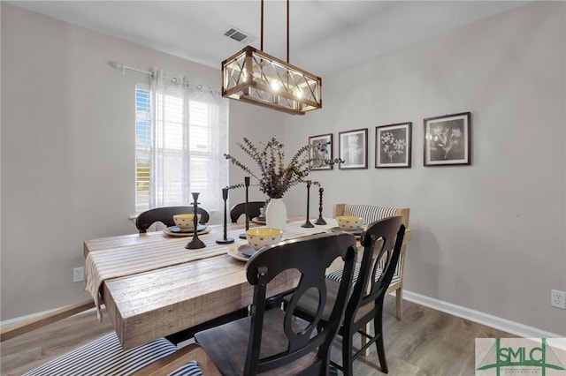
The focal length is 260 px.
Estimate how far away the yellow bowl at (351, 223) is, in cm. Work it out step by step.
Edge pixels: (337, 222), (363, 222)
True size ≈ 18.2 cm
Size in pixels = 363 - 337 = 26 px
Depth = focal length * true size / size in pixels = 260 * 18.2 / 26 = 182.0 cm
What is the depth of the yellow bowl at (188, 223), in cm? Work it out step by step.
Edge pixels: (173, 220), (200, 218)
True size ≈ 18.3 cm
Size in pixels = sqrt((200 - 173)^2 + (220 - 218)^2) = 27 px
Depth = focal length * true size / size in pixels = 260 * 18.3 / 27 = 176.2 cm
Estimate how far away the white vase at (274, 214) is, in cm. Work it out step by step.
Edge pixels: (281, 198), (281, 231)
True size ≈ 21.7 cm
Size in pixels = 231 - 198 = 33 px
Depth = focal length * true size / size in pixels = 260 * 21.7 / 33 = 171.0 cm
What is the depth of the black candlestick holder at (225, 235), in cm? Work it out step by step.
Edge pixels: (225, 187), (224, 244)
True size ≈ 34.5 cm
Size in pixels = sqrt((225 - 224)^2 + (244 - 187)^2) = 57 px
Depth = focal length * true size / size in pixels = 260 * 34.5 / 57 = 157.4 cm
